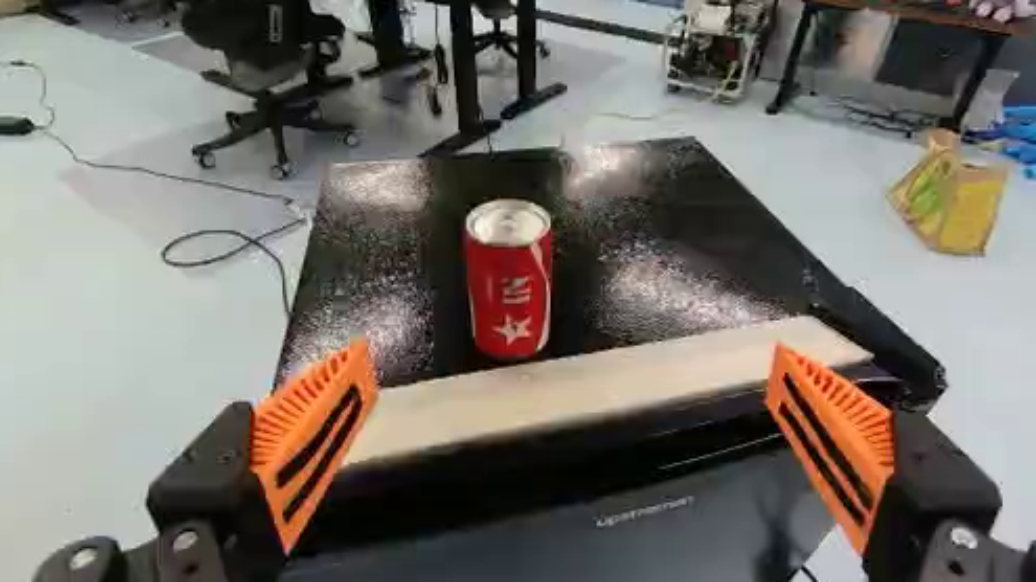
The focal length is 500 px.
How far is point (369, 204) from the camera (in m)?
0.51
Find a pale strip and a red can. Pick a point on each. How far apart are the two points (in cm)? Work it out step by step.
Pale strip: pixel (440, 413), depth ≈ 32.6 cm
Red can: pixel (505, 245), depth ≈ 31.3 cm
Difference in the image plane ≈ 11.8 cm
Depth difference = 32.6 - 31.3 = 1.3 cm
Straight-line distance = sqrt(difference in the image plane^2 + depth difference^2) = sqrt(11.8^2 + 1.3^2) = 11.9 cm
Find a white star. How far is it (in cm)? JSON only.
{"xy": [515, 329], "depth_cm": 35.1}
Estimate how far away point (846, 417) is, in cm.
13.6
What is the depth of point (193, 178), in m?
1.99
